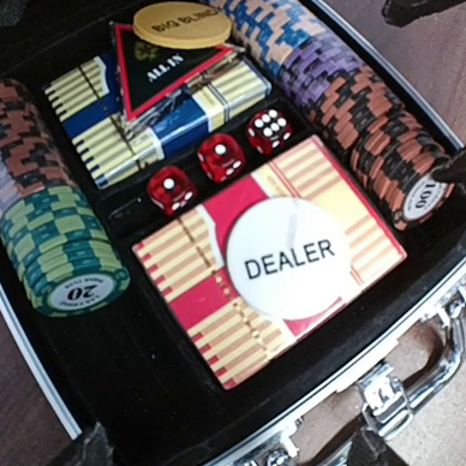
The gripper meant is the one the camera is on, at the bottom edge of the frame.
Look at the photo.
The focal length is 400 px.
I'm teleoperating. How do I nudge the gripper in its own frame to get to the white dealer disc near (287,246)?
right 0.9 in, then up 0.9 in, then forward 2.9 in
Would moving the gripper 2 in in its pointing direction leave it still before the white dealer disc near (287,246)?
yes
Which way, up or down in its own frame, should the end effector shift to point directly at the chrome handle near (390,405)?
down
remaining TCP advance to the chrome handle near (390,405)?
approximately 1.5 in
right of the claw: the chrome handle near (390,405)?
yes
